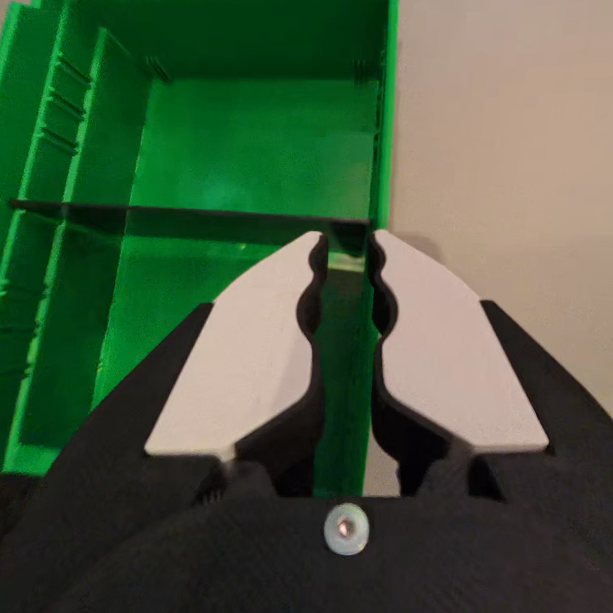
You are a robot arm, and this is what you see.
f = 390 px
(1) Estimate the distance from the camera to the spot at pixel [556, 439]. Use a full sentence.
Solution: The spot at pixel [556, 439] lies at roughly 6.4 cm from the camera.
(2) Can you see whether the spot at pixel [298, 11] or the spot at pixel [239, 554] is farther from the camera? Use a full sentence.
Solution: Comparing the spot at pixel [298, 11] with the spot at pixel [239, 554], the object at greater depth is the spot at pixel [298, 11].
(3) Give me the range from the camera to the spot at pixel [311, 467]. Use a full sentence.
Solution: The depth of the spot at pixel [311, 467] is 26.4 cm.
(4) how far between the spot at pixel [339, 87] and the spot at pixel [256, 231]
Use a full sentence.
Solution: The spot at pixel [339, 87] and the spot at pixel [256, 231] are 13.5 cm apart.
